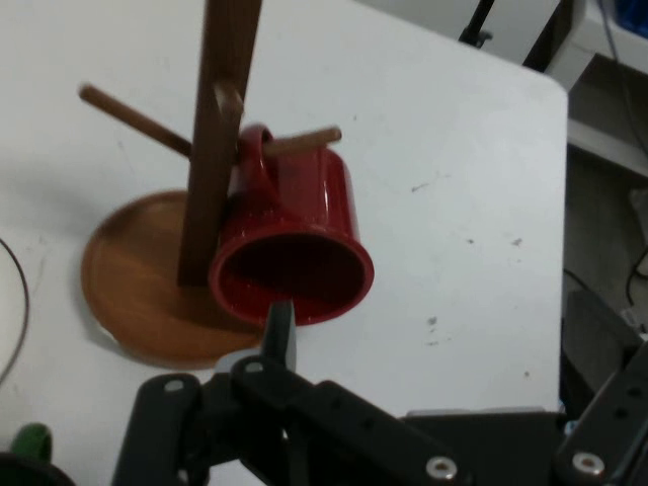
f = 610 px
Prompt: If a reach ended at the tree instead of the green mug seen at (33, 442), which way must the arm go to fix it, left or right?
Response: left

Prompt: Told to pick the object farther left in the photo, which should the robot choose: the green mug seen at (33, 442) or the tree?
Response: the green mug

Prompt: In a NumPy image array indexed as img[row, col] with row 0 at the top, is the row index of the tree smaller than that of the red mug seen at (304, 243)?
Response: yes

